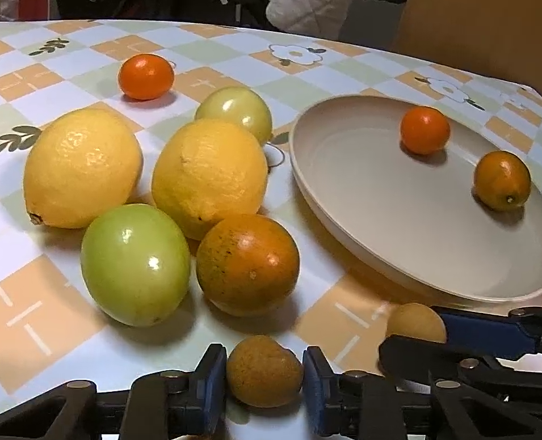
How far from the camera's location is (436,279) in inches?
8.58

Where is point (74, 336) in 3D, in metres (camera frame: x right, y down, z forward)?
(-0.083, 0.048, 0.161)

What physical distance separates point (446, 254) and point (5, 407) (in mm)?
238

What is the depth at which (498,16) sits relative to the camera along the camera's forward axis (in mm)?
559

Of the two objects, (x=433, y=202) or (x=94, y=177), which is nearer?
(x=94, y=177)

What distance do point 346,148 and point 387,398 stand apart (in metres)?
0.221

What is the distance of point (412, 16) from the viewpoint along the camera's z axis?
621 millimetres

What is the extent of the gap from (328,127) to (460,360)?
19.4 cm

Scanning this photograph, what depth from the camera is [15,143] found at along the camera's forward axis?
0.797ft

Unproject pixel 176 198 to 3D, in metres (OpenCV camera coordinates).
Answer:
(-0.041, -0.010, 0.180)

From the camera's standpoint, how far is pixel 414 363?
6.09 inches

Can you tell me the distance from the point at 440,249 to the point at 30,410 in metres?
0.224

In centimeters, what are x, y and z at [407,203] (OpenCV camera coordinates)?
(8.7, -1.2, 26.2)

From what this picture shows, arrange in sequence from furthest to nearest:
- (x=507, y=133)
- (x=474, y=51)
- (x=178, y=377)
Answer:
(x=474, y=51)
(x=507, y=133)
(x=178, y=377)

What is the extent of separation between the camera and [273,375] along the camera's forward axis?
0.137 metres

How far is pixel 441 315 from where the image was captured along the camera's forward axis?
7.10 inches

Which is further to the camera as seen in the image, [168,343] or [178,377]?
[168,343]

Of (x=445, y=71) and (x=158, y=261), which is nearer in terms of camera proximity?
(x=158, y=261)

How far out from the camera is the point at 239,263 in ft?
0.527

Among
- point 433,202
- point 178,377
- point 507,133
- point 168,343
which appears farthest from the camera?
point 507,133

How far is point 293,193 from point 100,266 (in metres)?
0.133

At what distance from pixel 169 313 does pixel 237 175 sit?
0.066 metres

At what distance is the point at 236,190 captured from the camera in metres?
0.184
